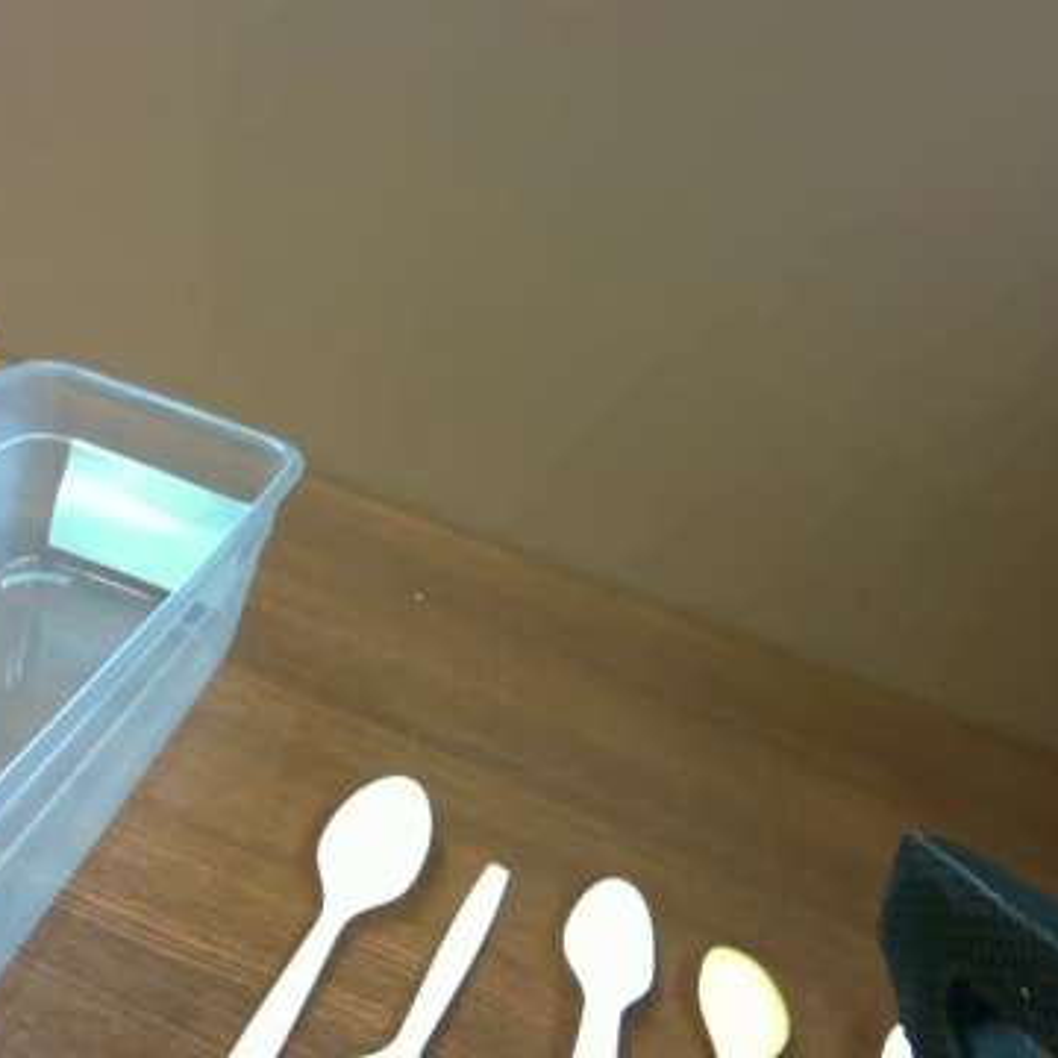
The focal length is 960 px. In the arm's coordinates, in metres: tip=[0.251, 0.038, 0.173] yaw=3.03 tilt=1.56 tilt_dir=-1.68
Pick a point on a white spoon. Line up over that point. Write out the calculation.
White spoon: pixel (609, 924)
Going straight down, the gripper lands: below the picture
Offset right in the picture: about 0.126 m
Offset up in the picture: about 0.181 m
Picture right, in the arm's axes = (cos(yaw), sin(yaw)) = (cos(3.03), sin(3.03)) = (-0.994, 0.111)
Picture up, in the arm's axes = (-sin(yaw), cos(yaw)) = (-0.111, -0.994)
Move = offset right * picture right + offset up * picture up = 0.126 * (-0.994, 0.111) + 0.181 * (-0.111, -0.994) = (-0.145, -0.166) m
Target = tip + move = (0.251, 0.038) + (-0.145, -0.166) = (0.106, -0.128) m
Length of the move = sqrt((-0.145)^2 + (-0.166)^2) = 0.220 m
Lined up before moving (within 0.02 m)? 0.220 >= 0.02, so no
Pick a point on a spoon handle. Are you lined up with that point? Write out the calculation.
Spoon handle: pixel (274, 1015)
Going straight down, the gripper lands: below the picture
Offset right in the picture: about 0.012 m
Offset up in the picture: about 0.124 m
Picture right, in the arm's axes = (cos(yaw), sin(yaw)) = (cos(3.03), sin(3.03)) = (-0.994, 0.111)
Picture up, in the arm's axes = (-sin(yaw), cos(yaw)) = (-0.111, -0.994)
Move = offset right * picture right + offset up * picture up = 0.012 * (-0.994, 0.111) + 0.124 * (-0.111, -0.994) = (-0.026, -0.122) m
Target = tip + move = (0.251, 0.038) + (-0.026, -0.122) = (0.225, -0.084) m
Length of the move = sqrt((-0.026)^2 + (-0.122)^2) = 0.125 m
Lined up (within 0.02 m)? 0.125 >= 0.02, so no
